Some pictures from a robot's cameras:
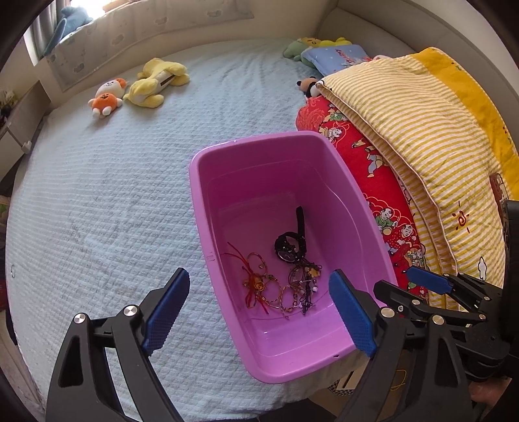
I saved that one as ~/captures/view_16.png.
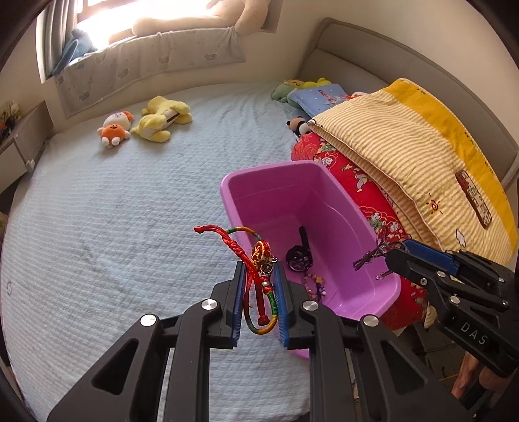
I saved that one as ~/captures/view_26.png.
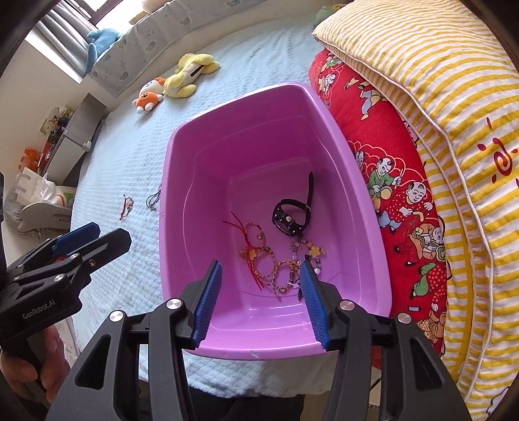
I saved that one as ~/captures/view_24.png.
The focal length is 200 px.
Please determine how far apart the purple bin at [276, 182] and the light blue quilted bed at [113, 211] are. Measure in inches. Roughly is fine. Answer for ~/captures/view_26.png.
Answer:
Approx. 19 in.
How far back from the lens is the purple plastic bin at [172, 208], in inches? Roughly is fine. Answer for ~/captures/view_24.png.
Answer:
Approx. 11 in.
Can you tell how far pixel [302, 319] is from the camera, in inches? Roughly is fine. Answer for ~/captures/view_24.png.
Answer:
Approx. 12 in.
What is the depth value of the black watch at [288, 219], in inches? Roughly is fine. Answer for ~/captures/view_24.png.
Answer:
Approx. 13 in.
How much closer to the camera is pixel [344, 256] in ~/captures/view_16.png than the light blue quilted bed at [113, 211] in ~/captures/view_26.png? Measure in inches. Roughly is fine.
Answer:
4 in.
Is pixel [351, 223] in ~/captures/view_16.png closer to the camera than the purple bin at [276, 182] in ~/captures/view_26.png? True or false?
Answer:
True.
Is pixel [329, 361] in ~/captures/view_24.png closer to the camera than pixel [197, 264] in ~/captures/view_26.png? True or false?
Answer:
True.
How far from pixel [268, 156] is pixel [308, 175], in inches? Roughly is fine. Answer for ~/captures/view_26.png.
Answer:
Approx. 11 in.
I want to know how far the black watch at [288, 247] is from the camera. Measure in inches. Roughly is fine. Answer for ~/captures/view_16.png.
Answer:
Approx. 15 in.
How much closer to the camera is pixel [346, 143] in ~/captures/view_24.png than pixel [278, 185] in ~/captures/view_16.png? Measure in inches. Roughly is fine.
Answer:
10 in.
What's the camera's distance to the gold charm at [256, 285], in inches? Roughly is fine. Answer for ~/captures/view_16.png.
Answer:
Approx. 16 in.
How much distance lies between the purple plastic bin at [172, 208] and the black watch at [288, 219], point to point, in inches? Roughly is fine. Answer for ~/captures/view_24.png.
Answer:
Approx. 7 in.
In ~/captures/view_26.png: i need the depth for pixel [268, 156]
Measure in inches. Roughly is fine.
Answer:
Approx. 28 in.
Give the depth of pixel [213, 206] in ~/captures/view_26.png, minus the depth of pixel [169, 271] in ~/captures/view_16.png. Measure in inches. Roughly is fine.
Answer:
6 in.
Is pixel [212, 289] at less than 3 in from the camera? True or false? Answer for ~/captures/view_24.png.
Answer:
False.
